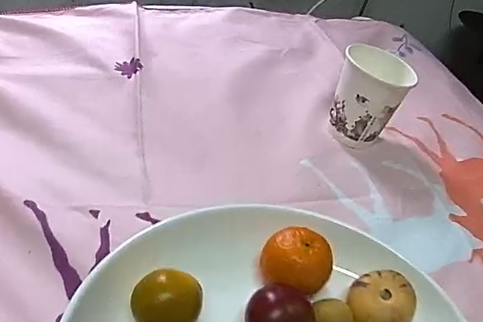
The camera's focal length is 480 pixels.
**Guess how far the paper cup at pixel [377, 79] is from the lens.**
40.3 cm or so.

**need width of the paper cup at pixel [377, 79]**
It measures about 5.8 cm.

